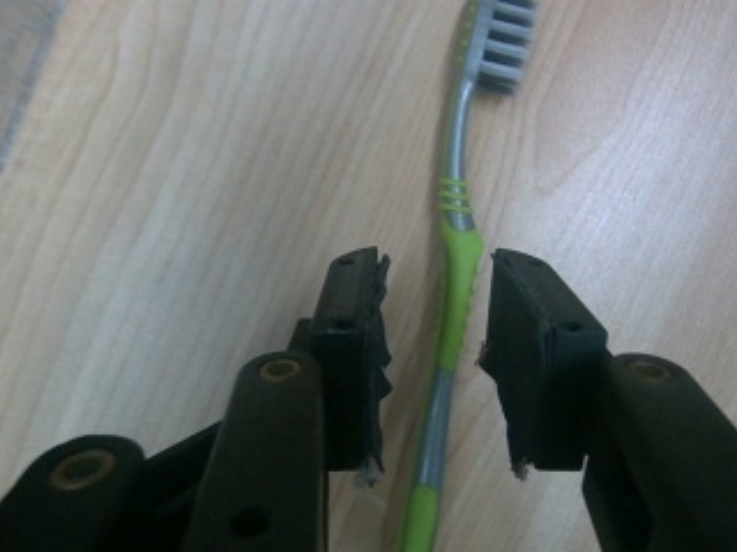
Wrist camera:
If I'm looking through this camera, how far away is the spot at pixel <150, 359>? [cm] approximately 14.6 cm
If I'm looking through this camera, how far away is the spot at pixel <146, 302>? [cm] approximately 14.6 cm
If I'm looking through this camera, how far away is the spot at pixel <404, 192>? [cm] approximately 14.2 cm
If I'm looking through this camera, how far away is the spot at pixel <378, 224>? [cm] approximately 14.3 cm
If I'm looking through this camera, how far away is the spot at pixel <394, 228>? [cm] approximately 14.2 cm
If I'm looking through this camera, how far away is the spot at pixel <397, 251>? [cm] approximately 14.2 cm
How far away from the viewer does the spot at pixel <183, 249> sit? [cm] approximately 14.6 cm
